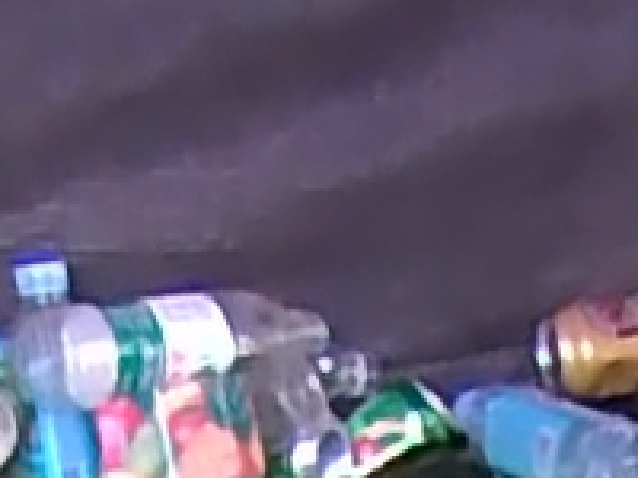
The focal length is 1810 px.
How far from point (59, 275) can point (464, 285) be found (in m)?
0.301

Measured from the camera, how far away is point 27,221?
1.174m

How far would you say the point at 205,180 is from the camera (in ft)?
3.832

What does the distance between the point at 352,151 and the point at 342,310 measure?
0.116m

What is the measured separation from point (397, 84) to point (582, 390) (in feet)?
0.836

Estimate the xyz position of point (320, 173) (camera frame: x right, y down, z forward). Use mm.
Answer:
(1, -43, 1197)

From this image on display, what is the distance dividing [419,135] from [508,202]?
93mm

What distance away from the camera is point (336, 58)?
3.856 feet

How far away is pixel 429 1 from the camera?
3.872 ft

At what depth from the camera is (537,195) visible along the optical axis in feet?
4.148

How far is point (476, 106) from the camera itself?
1.215 meters

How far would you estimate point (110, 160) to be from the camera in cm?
115.3

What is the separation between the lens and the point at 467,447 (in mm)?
1255

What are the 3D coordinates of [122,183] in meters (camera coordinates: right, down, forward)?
(-0.126, -0.036, 1.162)

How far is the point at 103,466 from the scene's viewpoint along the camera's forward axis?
105.7 cm

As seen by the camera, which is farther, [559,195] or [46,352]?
[559,195]

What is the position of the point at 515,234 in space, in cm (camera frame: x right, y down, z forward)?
(13.5, -0.3, 127.0)

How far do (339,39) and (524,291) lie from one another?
241 millimetres

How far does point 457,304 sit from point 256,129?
21.1 centimetres
